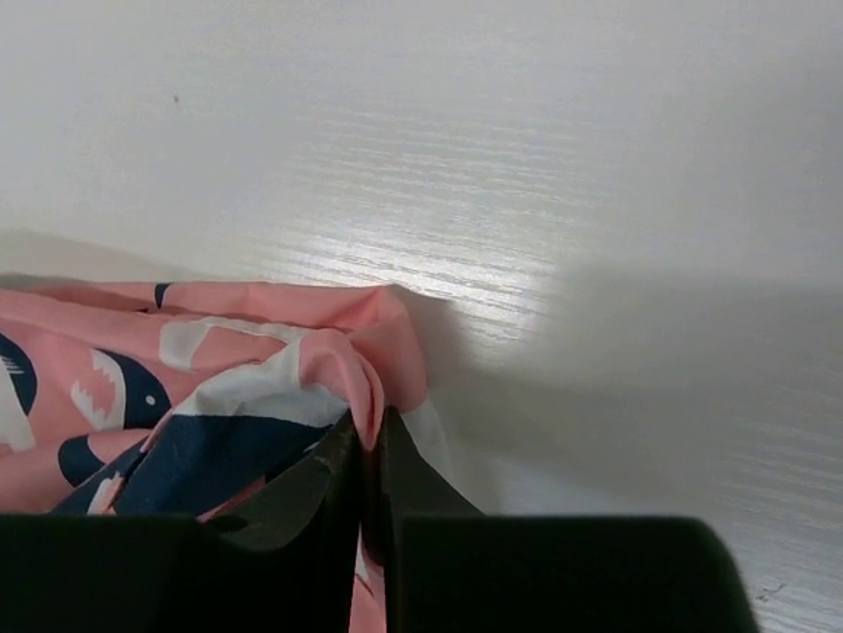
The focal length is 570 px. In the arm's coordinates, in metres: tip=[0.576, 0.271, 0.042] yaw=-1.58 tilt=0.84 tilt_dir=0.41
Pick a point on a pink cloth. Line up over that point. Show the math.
Pink cloth: at (369, 372)
Where the gripper would land: (402, 404)
Error right in the image ~ 0.002 m
Error up in the image ~ 0.013 m
Image right, in the arm's axes = (cos(yaw), sin(yaw)) = (cos(-1.58), sin(-1.58)) = (-0.009, -1.000)
Image up, in the arm's axes = (-sin(yaw), cos(yaw)) = (1.000, -0.009)
Move = error right * image right + error up * image up = 0.002 * (-0.009, -1.000) + 0.013 * (1.000, -0.009) = (0.013, -0.002) m
Goal = tip + move = (0.576, 0.271) + (0.013, -0.002) = (0.589, 0.269) m
Length of the move = sqrt(0.013**2 + (-0.002)**2) = 0.013 m
Already lined up (within 0.02 m)? 0.013 < 0.02, so yes
